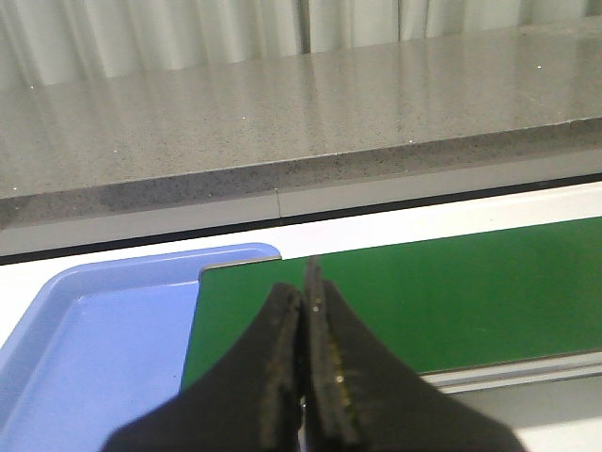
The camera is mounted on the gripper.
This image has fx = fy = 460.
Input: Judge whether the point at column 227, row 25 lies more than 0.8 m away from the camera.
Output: yes
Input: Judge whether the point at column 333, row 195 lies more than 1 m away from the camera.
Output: no
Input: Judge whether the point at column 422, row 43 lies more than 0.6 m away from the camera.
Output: yes
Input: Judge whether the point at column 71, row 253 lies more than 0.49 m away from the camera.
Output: yes
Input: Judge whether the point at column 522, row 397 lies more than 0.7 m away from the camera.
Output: no
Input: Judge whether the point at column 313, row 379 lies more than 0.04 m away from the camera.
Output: yes
